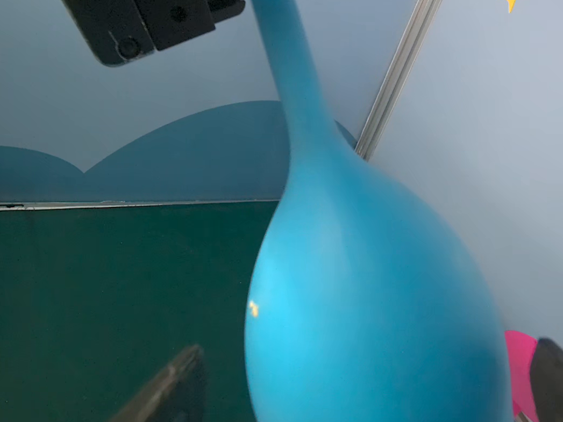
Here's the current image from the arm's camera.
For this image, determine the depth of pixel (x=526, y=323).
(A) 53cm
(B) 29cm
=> (A) 53cm
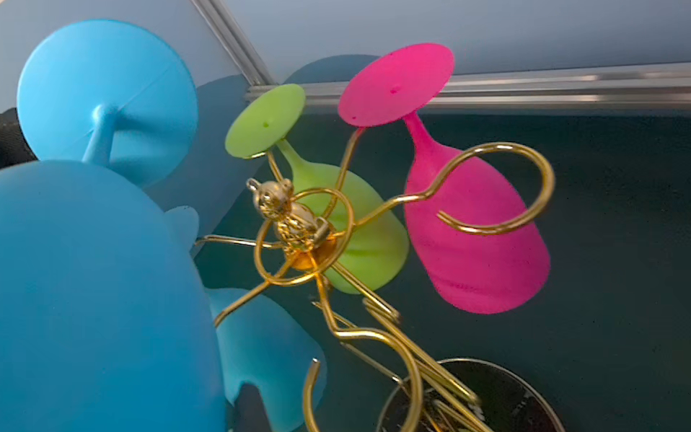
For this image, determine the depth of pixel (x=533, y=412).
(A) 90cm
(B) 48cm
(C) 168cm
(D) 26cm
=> (B) 48cm
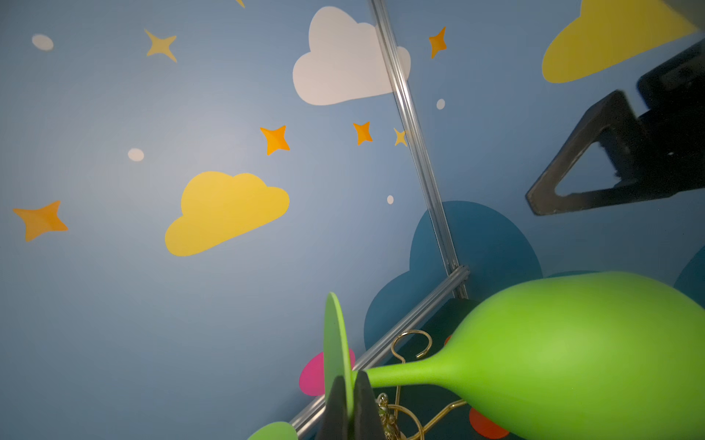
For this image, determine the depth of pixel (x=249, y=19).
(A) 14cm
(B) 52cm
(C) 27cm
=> (B) 52cm
